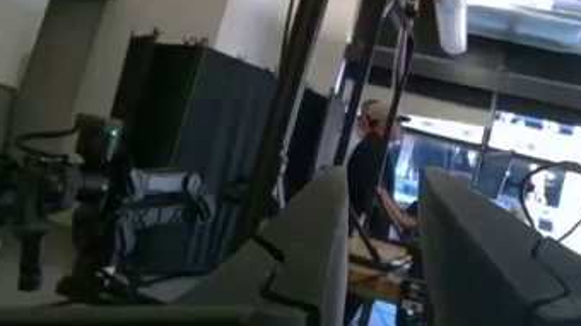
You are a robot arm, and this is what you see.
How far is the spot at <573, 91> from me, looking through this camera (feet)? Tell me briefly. The spot at <573, 91> sits about 13.6 feet away.
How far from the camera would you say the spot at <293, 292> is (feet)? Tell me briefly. About 0.2 feet.
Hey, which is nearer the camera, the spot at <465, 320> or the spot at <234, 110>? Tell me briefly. I'd say the spot at <465, 320>.
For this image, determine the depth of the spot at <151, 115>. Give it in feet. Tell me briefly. Estimated at 11.2 feet.
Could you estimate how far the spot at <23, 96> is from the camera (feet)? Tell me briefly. Roughly 13.0 feet from the viewpoint.
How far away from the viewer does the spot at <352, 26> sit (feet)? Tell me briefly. About 14.1 feet.
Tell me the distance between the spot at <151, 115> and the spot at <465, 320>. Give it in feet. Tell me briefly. About 11.4 feet apart.
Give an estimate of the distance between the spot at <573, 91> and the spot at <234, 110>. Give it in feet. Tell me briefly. Around 8.6 feet, point to point.
